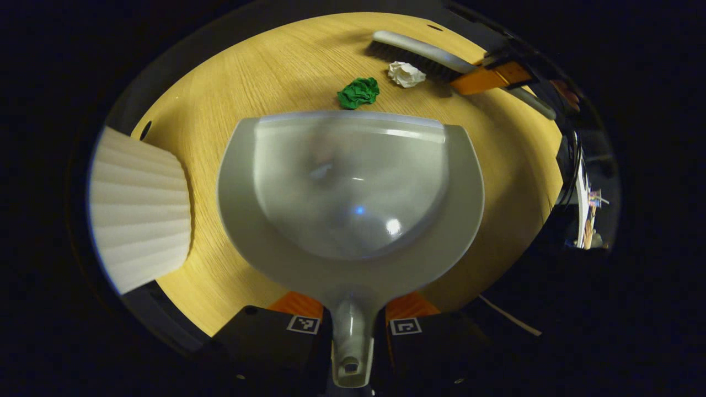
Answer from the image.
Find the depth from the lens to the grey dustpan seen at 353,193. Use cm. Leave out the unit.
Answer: 15.0
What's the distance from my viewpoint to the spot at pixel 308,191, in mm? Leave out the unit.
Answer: 147
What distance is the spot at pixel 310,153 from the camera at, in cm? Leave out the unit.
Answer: 14.3
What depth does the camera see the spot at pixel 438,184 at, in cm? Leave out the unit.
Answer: 14.5
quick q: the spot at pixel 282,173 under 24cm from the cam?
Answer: Yes.
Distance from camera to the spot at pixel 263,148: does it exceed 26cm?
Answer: No.
